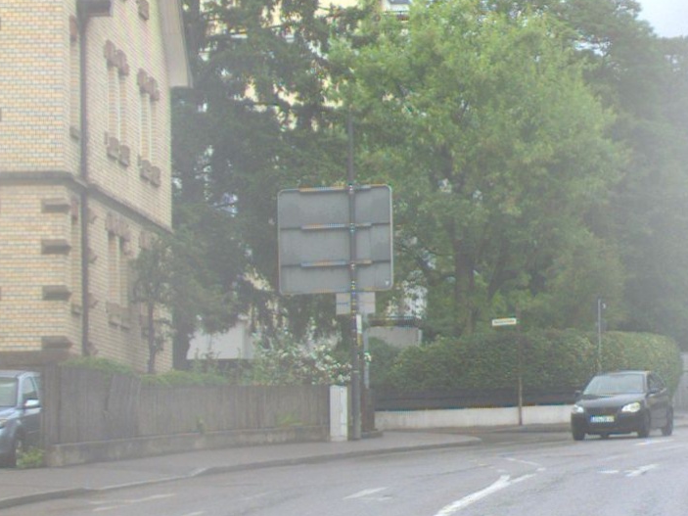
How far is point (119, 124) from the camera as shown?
59.2 m

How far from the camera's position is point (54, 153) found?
57.3 meters

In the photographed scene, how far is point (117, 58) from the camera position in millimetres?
59158

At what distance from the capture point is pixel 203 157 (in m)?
78.9

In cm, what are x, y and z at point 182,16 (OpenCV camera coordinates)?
(-316, -469, 6606)

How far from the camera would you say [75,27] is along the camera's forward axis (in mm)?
57453

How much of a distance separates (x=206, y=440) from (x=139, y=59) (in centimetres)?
788

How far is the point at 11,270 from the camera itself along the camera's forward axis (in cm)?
5725

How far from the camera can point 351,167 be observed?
239ft

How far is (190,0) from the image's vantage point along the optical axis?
6743 centimetres

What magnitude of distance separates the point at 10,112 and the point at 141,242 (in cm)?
497

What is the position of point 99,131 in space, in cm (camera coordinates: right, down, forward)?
(-417, -213, 5756)

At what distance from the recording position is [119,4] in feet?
193

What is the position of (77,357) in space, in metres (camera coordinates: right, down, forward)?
(-4.50, 1.68, 56.95)
